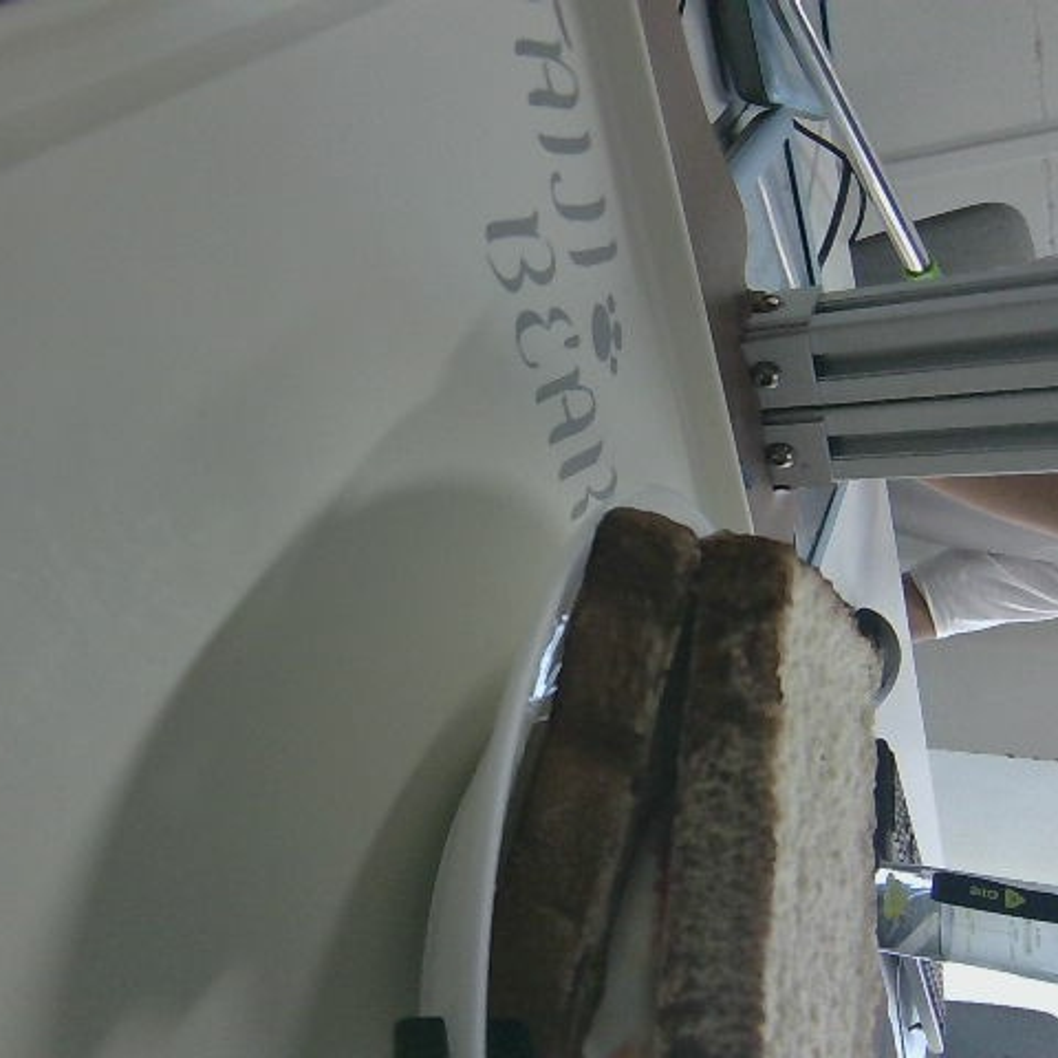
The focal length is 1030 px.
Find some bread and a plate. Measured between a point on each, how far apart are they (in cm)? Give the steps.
Bread: pixel (591, 783), depth ≈ 16.2 cm
Plate: pixel (463, 893), depth ≈ 15.9 cm
Offset in the image plane ≈ 2.6 cm
Depth offset = 16.2 - 15.9 = 0.3 cm
Total distance = √(offset in the image plane² + depth offset²) = √(2.6² + 0.3²) = 2.6 cm
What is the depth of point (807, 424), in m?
0.363
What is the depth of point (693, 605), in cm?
17.1
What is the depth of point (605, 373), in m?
0.268
